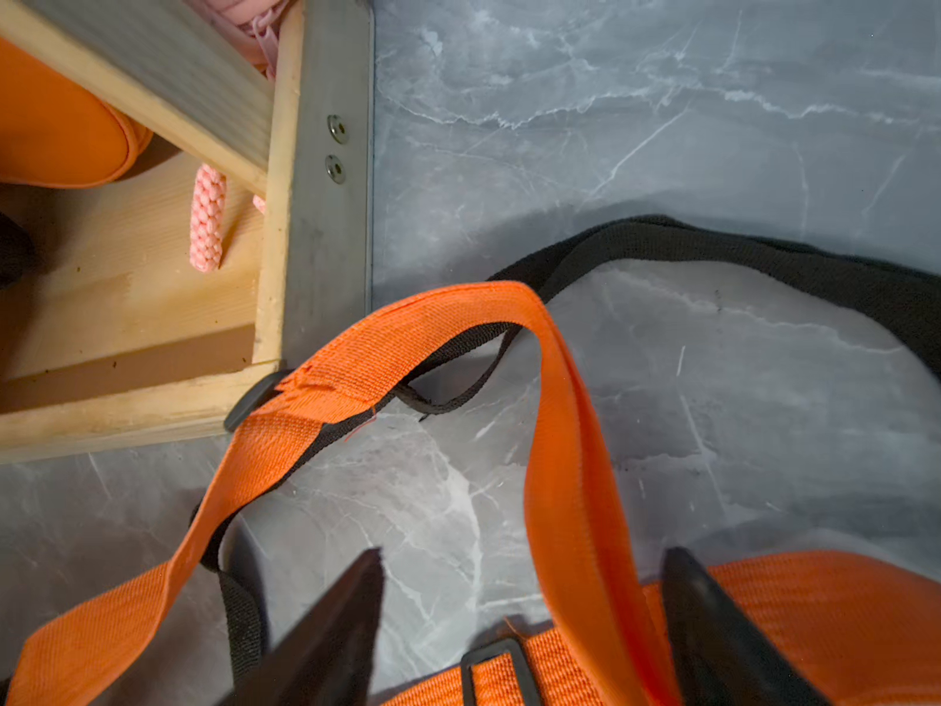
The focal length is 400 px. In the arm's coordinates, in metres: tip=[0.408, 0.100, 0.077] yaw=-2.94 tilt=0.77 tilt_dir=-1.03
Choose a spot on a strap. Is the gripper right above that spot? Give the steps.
Strap: pixel (82, 650)
Spot straight below the gripper: (575, 526)
Error right in the image ≈ -0.176 m
Error up in the image ≈ -0.043 m
Image right, in the arm's axes = (cos(yaw), sin(yaw)) = (cos(-2.94), sin(-2.94)) = (-0.980, -0.200)
Image up, in the arm's axes = (-sin(yaw), cos(yaw)) = (0.200, -0.980)
Move = error right × image right + error up × image up = -0.176 × (-0.980, -0.200) + (-0.043) × (0.200, -0.980) = (0.164, 0.077) m
Goal = tip + move = (0.408, 0.100) + (0.164, 0.077) = (0.572, 0.177) m
Distance to move = √(0.164² + 0.077²) = 0.181 m
Lined up (within 0.02 m)? 0.181 ≥ 0.02, so no
